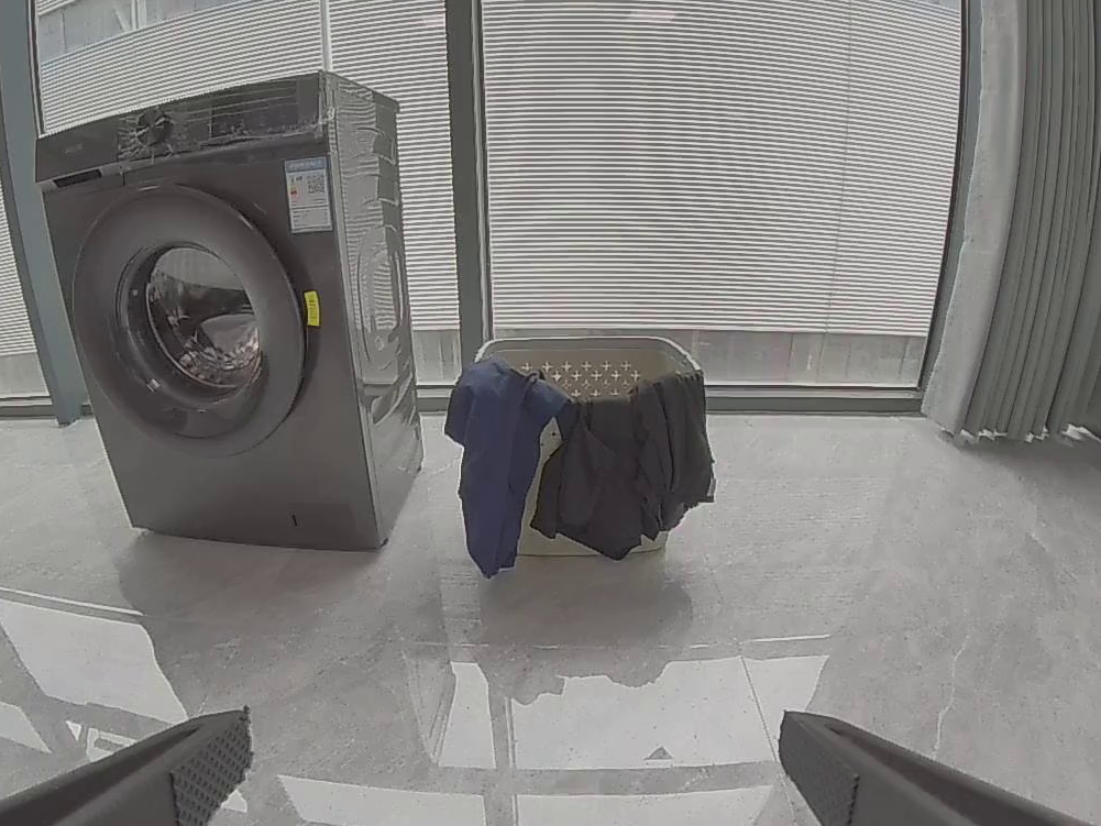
Prompt: Someone wants to drag the blue garment near <502, 410> to the dark grey washing machine near <223, 229>. Do they drag it right or left in the picture?
A: left
B: right
Response: A: left

Prompt: Relative to the photo, should the laundry basket near <582, 370> be pushed down or up so it arrives at the dark grey washing machine near <223, 229>?
A: up
B: down
Response: A: up

Prompt: In the picture, would the dark grey washing machine near <223, 229> be moved right or left to get to the dark garment near <626, 469>?
A: right
B: left
Response: A: right

Prompt: Is the dark garment near <626, 469> less than 600 millimeters in width?
A: Yes
B: No
Response: A: Yes

Prompt: To get to the dark grey washing machine near <223, 229>, must the laundry basket near <582, 370> move right or left in the picture?
A: right
B: left
Response: B: left

Prompt: To place the blue garment near <502, 410> at the dark grey washing machine near <223, 229>, would a person move it down or up in the picture?
A: down
B: up
Response: B: up

Prompt: I need the image direction: is the dark garment near <626, 469> up or down from the dark grey washing machine near <223, 229> in this shot?
A: down
B: up
Response: A: down

